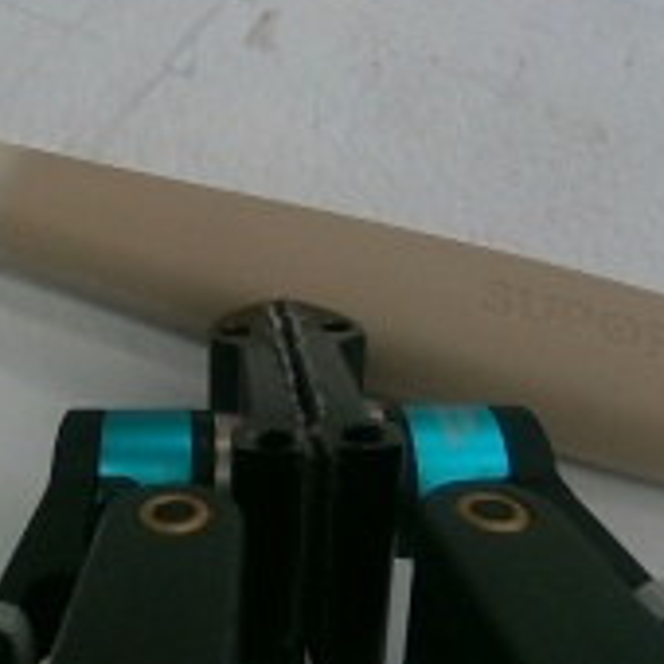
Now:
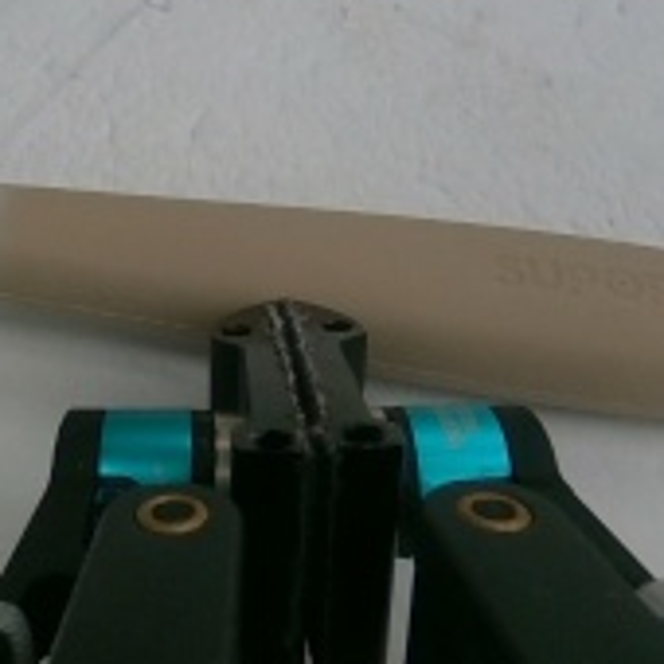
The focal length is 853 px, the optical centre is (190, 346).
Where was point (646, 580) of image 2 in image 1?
on the gripper
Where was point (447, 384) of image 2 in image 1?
hidden
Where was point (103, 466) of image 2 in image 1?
on the gripper
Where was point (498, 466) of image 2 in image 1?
on the gripper
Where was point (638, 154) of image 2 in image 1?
out of view
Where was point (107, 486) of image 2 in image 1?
on the gripper
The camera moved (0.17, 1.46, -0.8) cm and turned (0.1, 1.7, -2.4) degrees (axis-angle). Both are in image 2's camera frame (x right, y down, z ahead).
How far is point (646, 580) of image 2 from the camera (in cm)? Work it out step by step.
Same point in image 1: it moves with the camera, so can't triangulate
Depth by eye ~ 6.7 cm
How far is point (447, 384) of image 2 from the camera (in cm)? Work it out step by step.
Same point in image 1: hidden, so can't triangulate
Depth by eye ~ 10.0 cm
